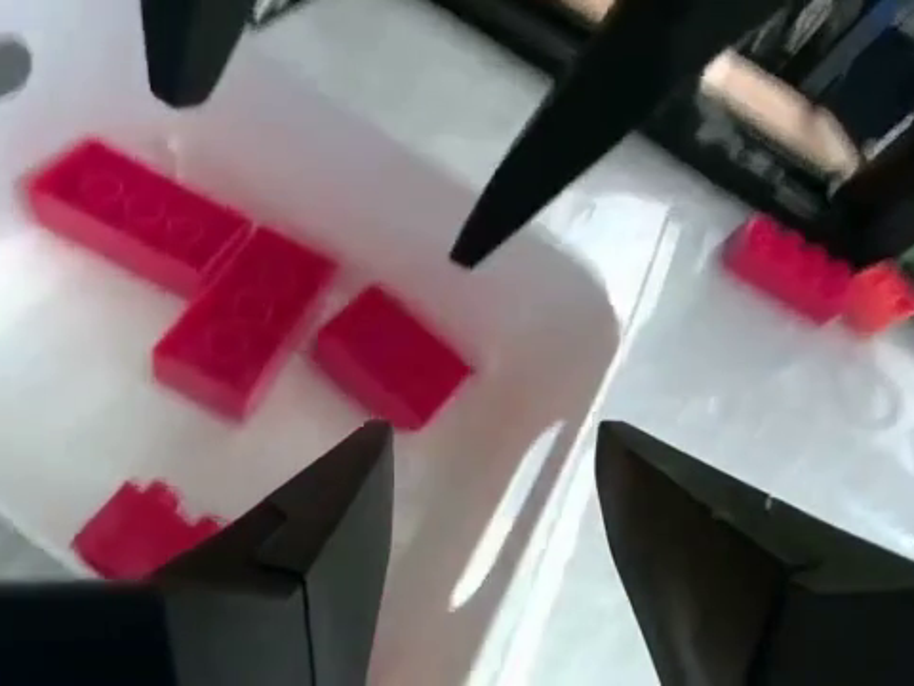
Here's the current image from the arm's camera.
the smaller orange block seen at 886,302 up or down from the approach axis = Down
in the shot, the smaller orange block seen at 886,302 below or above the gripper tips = Above
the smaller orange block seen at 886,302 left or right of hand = Right
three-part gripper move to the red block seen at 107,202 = Left by 4.8 in, up by 1.1 in and forward by 4.6 in
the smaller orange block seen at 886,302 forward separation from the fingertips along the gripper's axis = 9.2 in
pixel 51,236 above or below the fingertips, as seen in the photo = Above
